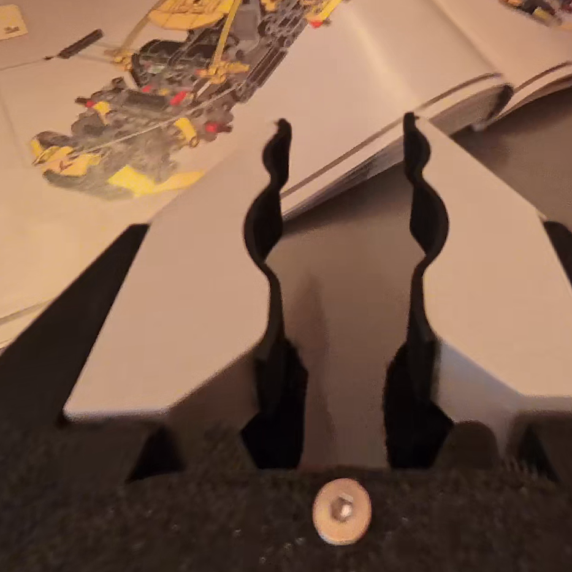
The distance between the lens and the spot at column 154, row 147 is 203 millimeters.
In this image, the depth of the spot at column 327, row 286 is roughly 194 millimeters.
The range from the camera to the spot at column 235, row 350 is 76 millimeters.
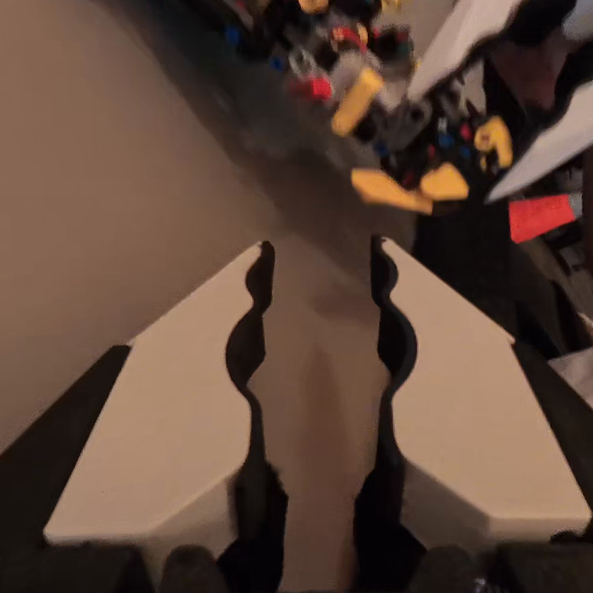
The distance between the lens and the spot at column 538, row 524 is 62 millimeters.
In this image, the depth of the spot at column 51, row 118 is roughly 163 millimeters.
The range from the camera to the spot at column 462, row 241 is 313 millimeters.
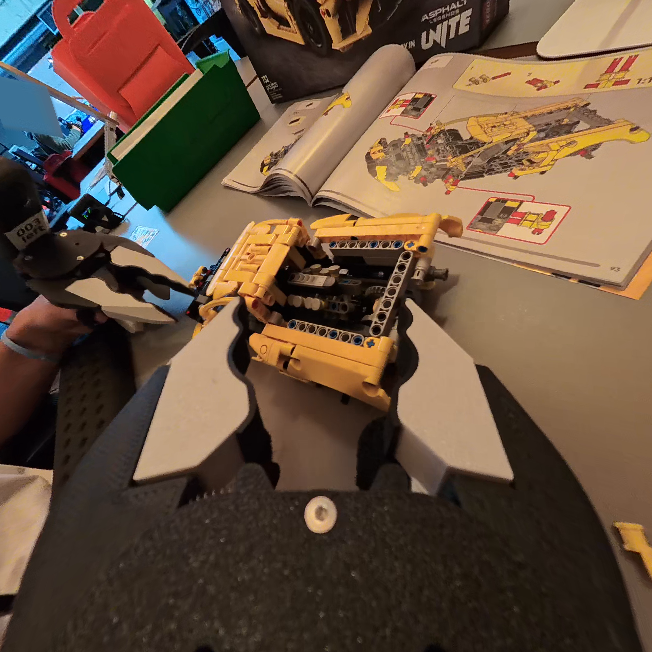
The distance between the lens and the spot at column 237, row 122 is 516 millimeters.
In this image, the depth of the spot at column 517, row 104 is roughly 225 millimeters.
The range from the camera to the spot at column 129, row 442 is 66 millimeters.
